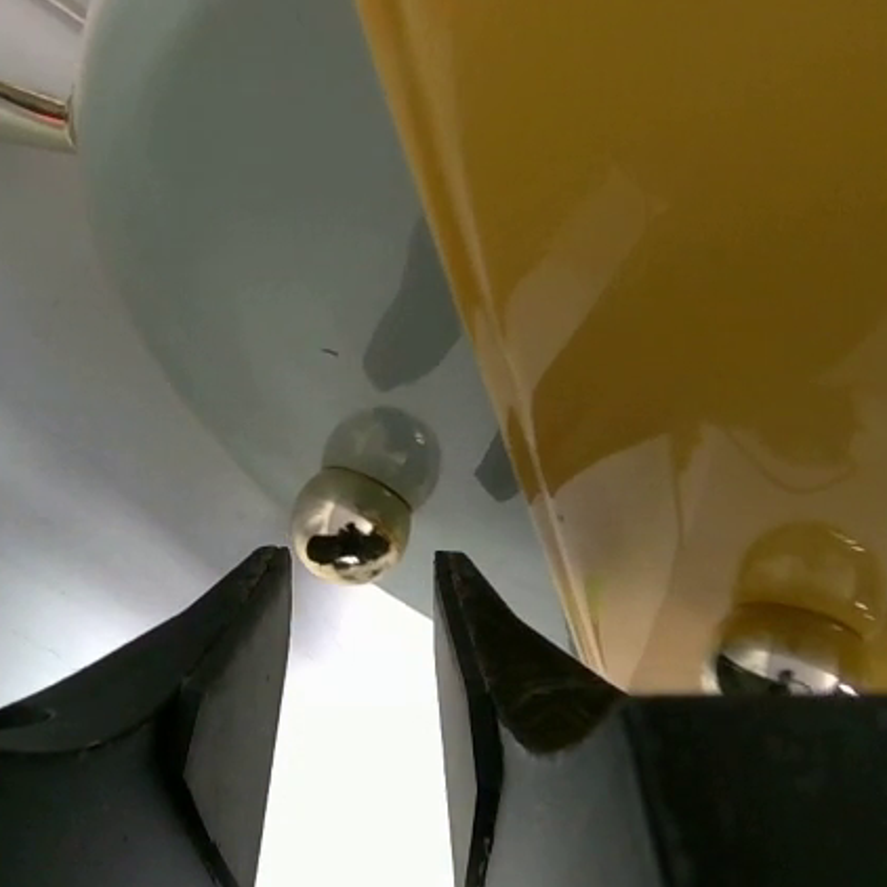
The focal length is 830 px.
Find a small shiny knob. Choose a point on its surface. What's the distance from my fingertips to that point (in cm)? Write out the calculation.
Where the fingertips would meet: at (360, 567), depth: about 14.9 cm
Small shiny knob: at (352, 524), depth: about 14.6 cm
Forward = object depth - fingertip depth = 14.6 - 14.9 = -0.3 cm
Right of the fingertips: about -0.1 cm
Down from the fingertips: about -0.8 cm
Total distance = sqrt(forward^2 + right^2 + down^2) = sqrt((-0.3)^2 + (-0.1)^2 + (-0.8)^2) = 0.9 cm
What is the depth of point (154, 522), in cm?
19.8
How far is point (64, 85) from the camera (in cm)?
12.9
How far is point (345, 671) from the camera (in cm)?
30.3
